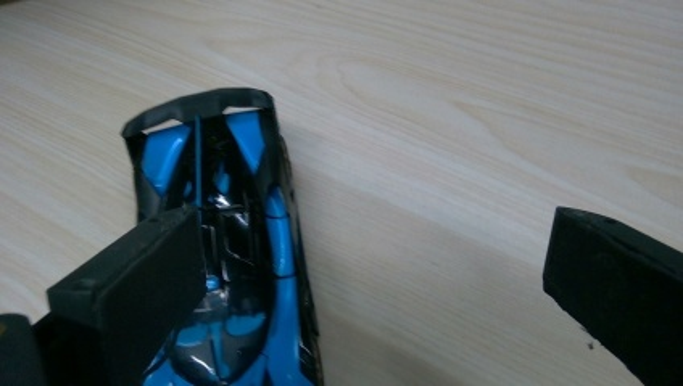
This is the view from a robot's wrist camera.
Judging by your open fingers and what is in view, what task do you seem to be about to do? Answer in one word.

Grasping

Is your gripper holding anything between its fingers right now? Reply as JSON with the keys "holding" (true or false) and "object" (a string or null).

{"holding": false, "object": null}

What's the distance from my viewpoint to the car near (234, 266)?

13.0 cm

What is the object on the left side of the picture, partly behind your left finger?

A blue and black toy car

What depth does the camera see the spot at pixel (49, 76) at?

21.8 cm

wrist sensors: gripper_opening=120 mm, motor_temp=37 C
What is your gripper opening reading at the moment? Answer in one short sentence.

My gripper opening reads 120 mm.

